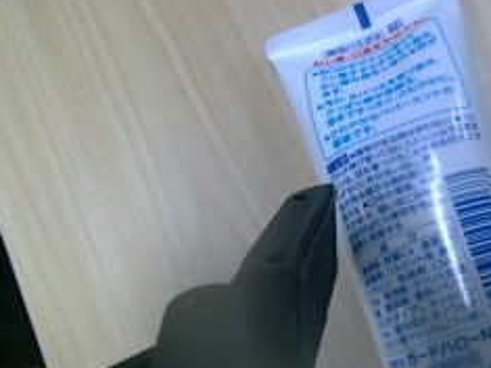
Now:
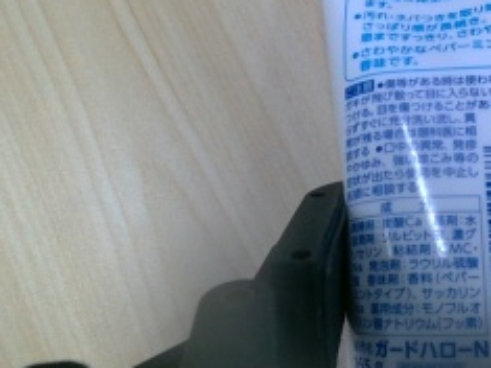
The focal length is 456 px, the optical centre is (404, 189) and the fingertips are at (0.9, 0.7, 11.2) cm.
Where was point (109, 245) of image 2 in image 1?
[169, 267]
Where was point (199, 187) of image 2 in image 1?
[244, 217]
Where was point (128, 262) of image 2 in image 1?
[184, 281]
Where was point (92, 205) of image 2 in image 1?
[155, 233]
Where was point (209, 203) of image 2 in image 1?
[252, 230]
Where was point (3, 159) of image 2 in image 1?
[83, 195]
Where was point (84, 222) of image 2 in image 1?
[149, 247]
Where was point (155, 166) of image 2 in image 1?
[208, 199]
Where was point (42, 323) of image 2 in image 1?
[114, 333]
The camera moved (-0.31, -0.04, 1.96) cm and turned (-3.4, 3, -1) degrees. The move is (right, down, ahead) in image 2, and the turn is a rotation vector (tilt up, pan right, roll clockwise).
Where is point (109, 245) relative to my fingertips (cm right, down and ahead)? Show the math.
In image 1: (169, 267)
Lens distortion: small
Corrected for the turn = (169, 267) rotated by (3.4, -3, 1) degrees = (139, 237)
Shift in x = 139 - 109 = 30 px
Pixels from centre = 139 - 404 = -265 px
Depth = (focal length × move right - pixels from centre × move ahead) / shift = (456 × (-0.31) - (-265) × 1.96) / 30 = (-141.36 - (-519.4)) / 30 = 378.04 / 30 = 12.6 cm
Right of the camera = (x - centre x) × depth / focal length = (109 - 404) × 12.6 / 456 = -8.2 cm
Down from the camera = (y - centre y) × depth / focal length = (245 - 189) × 12.6 / 456 = 1.5 cm
From the fingertips = (right, down, depth) - fingertips = (-8.2, 1.5, 12.6) - (0.9, 0.7, 11.2) = (-9.1, 0.8, 1.4) cm
Would closing now pinch that exact spot? no
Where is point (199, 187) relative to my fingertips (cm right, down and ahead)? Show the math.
In image 1: (244, 217)
Lens distortion: small
Corrected for the turn = (244, 217) rotated by (3.4, -3, 1) degrees = (217, 187)
Shift in x = 217 - 199 = 18 px
Pixels from centre = 217 - 404 = -187 px
Depth = (focal length × move right - pixels from centre × move ahead) / shift = (456 × (-0.31) - (-187) × 1.96) / 18 = (-141.36 - (-366.52)) / 18 = 225.16 / 18 = 12.5 cm
Right of the camera = (x - centre x) × depth / focal length = (199 - 404) × 12.5 / 456 = -5.6 cm
Down from the camera = (y - centre y) × depth / focal length = (187 - 189) × 12.5 / 456 = -0.1 cm
From the fingertips = (right, down, depth) - fingertips = (-5.6, -0.1, 12.5) - (0.9, 0.7, 11.2) = (-6.5, -0.8, 1.3) cm
Would closing now pinch that exact spot? no
